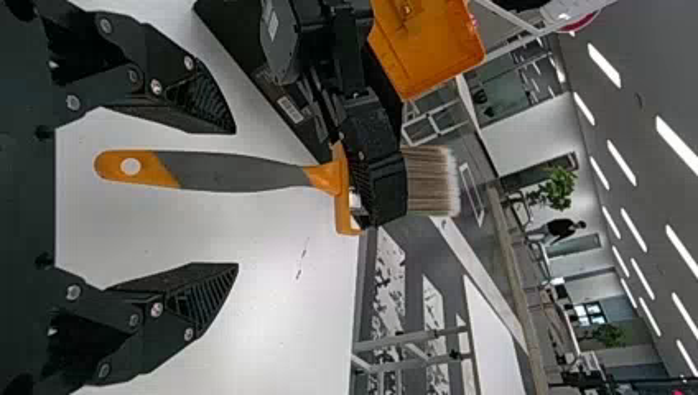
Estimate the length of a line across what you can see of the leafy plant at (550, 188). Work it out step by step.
True size ≈ 79.1 cm
Opposite edges: (547, 204), (556, 166)
Size in the image = √((556 − 547)² + (204 − 166)²) = 39 px
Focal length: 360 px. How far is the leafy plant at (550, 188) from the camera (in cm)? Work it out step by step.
Distance from the camera = focal length × true size / size in the image = 360 × 79.1 / 39 = 730.2 cm
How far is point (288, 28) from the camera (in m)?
0.254
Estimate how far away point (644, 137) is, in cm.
534.0
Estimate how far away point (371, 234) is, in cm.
243.4
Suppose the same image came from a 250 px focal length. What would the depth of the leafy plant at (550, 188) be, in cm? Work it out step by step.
Distance from the camera = focal length × true size / size in the image = 250 × 79.1 / 39 = 507.1 cm
